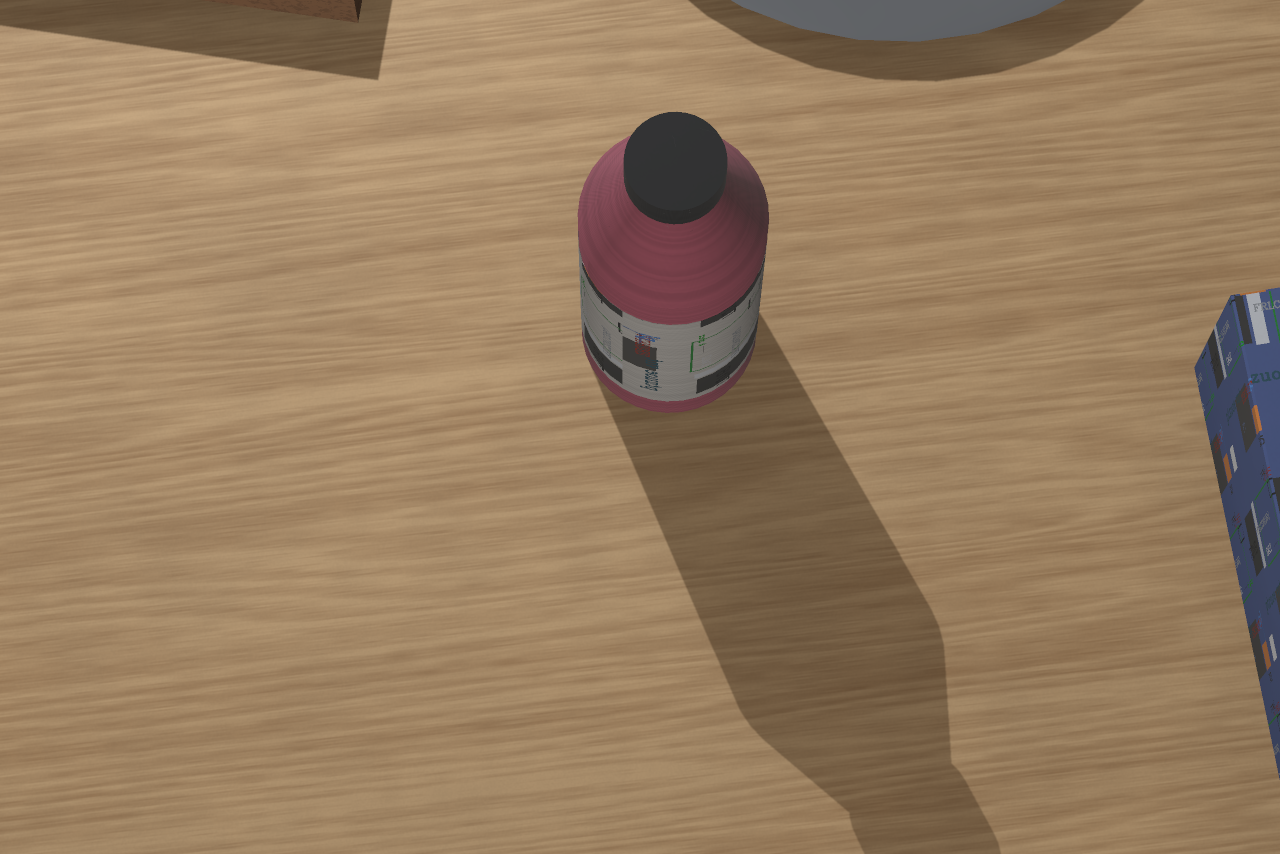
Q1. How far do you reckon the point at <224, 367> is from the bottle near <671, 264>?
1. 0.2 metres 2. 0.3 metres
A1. 1. 0.2 metres

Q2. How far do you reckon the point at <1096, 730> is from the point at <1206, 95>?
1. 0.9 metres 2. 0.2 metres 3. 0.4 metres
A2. 2. 0.2 metres

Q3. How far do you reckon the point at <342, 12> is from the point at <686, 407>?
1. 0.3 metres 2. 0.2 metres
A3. 2. 0.2 metres

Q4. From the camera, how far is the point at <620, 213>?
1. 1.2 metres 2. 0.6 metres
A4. 1. 1.2 metres

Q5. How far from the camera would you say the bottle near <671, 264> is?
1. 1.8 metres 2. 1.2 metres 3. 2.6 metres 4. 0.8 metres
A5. 2. 1.2 metres

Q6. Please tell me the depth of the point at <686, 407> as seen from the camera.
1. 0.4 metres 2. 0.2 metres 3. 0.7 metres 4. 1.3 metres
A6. 4. 1.3 metres

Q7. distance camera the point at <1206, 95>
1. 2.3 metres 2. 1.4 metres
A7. 2. 1.4 metres

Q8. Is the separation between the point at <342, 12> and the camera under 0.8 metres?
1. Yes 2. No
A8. 2. No

